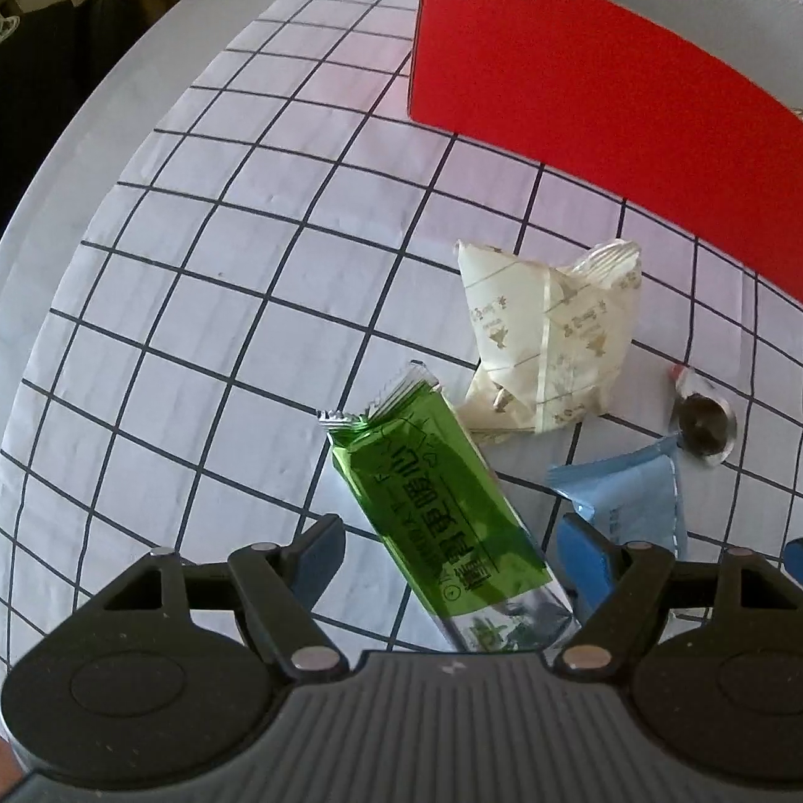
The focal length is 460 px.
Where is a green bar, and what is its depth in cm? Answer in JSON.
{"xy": [439, 513], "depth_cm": 15.3}
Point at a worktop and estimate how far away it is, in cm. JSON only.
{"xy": [223, 297], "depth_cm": 17.7}
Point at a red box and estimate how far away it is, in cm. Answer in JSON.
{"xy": [643, 142], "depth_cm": 16.8}
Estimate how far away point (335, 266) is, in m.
0.186
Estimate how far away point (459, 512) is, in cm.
15.3
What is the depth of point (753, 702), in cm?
4.3
